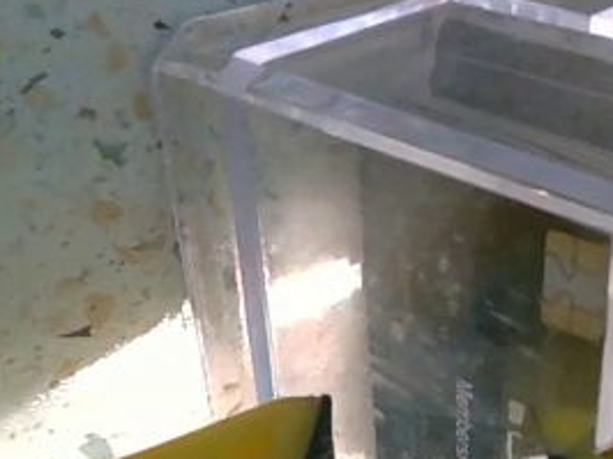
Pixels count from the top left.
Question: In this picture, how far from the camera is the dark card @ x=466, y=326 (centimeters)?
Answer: 7.9 centimeters

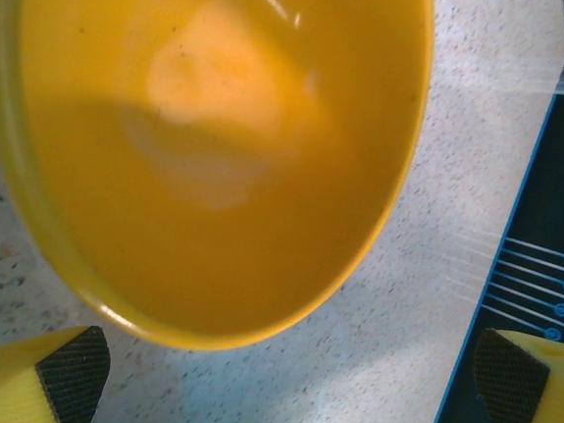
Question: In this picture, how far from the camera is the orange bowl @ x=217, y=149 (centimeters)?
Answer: 12.8 centimeters

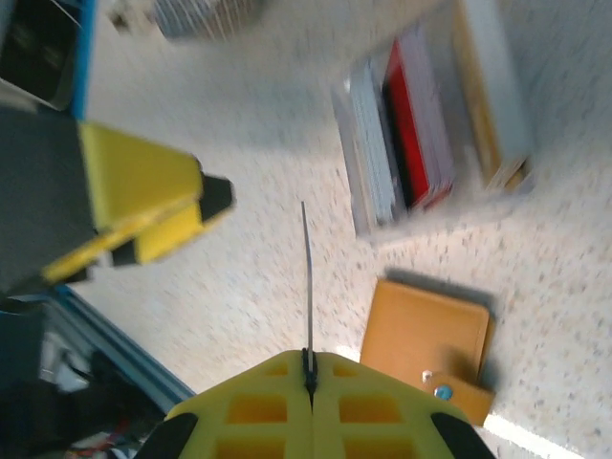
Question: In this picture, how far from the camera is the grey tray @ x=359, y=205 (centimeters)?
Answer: 27.9 centimeters

